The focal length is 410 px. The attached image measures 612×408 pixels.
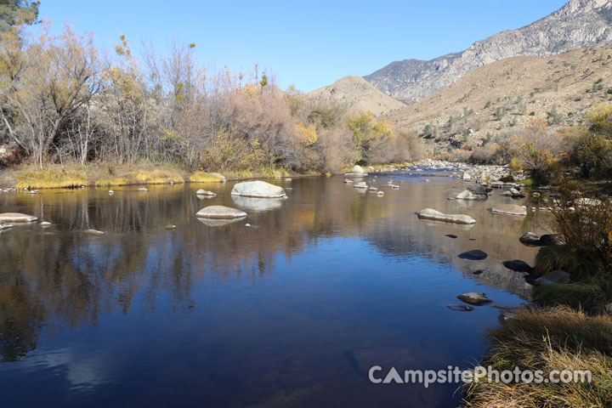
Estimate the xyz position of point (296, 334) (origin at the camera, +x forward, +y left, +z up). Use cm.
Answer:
(590, 14, -188)

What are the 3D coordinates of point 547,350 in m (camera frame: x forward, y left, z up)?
(4.52, -2.67, -1.62)

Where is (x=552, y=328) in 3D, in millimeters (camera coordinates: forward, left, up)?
(4988, -3011, -1519)

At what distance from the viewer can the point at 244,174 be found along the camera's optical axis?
3562cm

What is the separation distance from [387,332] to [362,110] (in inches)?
2170

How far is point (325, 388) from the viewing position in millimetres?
4586

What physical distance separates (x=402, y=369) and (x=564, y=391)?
1.77 meters

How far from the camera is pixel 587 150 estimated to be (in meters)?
24.5

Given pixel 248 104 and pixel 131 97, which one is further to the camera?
pixel 248 104

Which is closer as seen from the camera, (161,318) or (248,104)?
(161,318)

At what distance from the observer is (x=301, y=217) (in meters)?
16.4

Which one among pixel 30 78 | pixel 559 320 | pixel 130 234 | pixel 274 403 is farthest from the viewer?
pixel 30 78

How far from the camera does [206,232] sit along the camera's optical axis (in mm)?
12867

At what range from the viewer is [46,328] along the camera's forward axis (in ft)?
19.1

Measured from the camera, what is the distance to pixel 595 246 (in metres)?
8.06

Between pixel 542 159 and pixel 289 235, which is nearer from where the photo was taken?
pixel 289 235

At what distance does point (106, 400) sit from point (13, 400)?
0.91 meters

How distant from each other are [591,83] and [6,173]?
92.0m

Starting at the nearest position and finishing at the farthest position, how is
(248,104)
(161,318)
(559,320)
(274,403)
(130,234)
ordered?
(274,403)
(559,320)
(161,318)
(130,234)
(248,104)

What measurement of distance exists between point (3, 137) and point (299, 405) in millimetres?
31608

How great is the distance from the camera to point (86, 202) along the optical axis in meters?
18.5

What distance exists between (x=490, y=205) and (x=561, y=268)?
13127 millimetres

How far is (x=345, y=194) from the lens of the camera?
1000 inches
